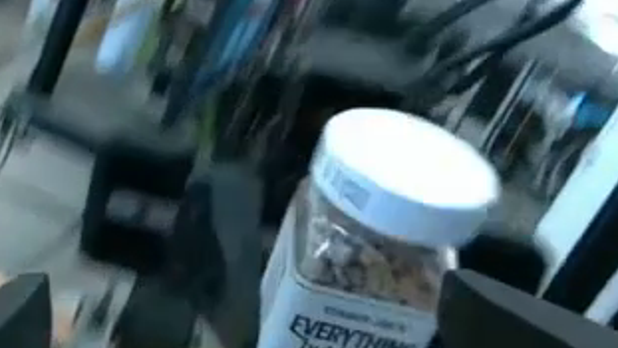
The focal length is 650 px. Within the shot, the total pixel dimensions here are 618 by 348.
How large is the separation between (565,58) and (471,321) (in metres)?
5.336

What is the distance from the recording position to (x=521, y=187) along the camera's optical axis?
5.285 m

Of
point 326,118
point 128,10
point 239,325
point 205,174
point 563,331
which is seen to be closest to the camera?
point 563,331

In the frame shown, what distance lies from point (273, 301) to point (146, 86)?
1352 millimetres

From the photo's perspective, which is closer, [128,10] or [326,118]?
[326,118]

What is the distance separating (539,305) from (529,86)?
536.5cm

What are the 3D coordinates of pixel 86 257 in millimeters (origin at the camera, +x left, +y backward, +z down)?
(96, -267, 36)

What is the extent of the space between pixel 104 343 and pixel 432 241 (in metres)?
0.705

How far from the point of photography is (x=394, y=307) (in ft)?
0.572

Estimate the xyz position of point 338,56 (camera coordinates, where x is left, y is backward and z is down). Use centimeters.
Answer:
(-1.1, -27.5, -4.9)

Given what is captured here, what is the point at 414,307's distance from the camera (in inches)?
6.88

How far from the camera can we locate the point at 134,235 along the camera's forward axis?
26.7cm

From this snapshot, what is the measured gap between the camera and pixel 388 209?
0.158 m

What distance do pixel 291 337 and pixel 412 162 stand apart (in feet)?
0.194

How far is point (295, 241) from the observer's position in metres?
0.174

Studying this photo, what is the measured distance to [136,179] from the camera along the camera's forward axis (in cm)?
26.3

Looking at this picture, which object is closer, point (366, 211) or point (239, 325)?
point (366, 211)

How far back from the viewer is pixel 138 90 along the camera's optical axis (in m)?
1.415

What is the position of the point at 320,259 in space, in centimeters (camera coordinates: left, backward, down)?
(-0.2, -16.7, 2.2)

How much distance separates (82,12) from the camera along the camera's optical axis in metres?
1.120

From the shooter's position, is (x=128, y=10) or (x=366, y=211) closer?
(x=366, y=211)

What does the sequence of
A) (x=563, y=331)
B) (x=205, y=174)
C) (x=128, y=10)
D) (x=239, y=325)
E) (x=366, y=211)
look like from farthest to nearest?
(x=128, y=10) → (x=205, y=174) → (x=239, y=325) → (x=366, y=211) → (x=563, y=331)

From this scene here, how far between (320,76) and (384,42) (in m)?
0.073
